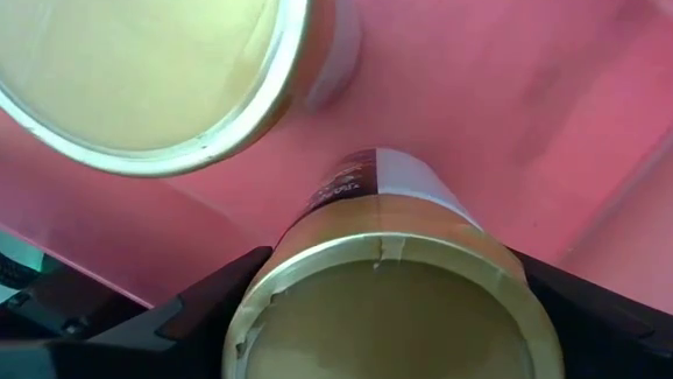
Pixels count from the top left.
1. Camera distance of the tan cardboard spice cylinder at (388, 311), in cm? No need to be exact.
~6 centimeters.
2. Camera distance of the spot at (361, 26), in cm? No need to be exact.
~16 centimeters.
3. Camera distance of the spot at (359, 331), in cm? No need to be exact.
~6 centimeters.
